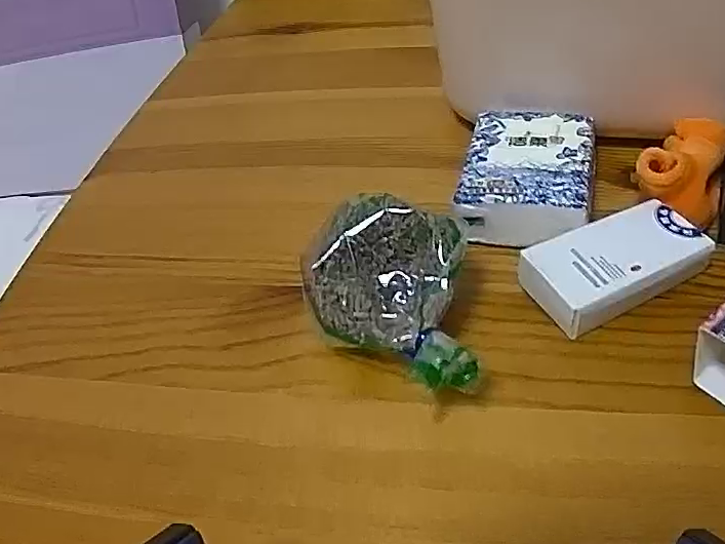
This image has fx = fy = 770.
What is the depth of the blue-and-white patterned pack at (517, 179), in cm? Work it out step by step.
Actual size ≈ 4.7 cm
Edge pixels: (458, 176), (591, 183)
Size in pixels = √((591 - 458)² + (183 - 176)²) = 133 px
Distance = focal length × actual size / size in pixels = 770 × 4.7 / 133 = 27.2 cm
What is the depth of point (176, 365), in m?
0.245
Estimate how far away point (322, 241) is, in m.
0.239
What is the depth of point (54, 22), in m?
0.652
